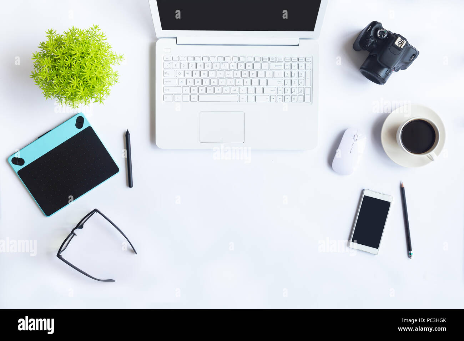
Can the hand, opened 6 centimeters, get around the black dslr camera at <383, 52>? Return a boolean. False
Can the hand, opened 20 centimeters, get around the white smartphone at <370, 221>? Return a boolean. True
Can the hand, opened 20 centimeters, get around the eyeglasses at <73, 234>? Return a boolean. True
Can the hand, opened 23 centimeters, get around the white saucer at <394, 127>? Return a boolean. True
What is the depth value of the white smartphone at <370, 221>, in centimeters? Around 80.3 centimeters.
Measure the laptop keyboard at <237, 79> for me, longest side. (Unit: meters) Maybe 0.335 meters.
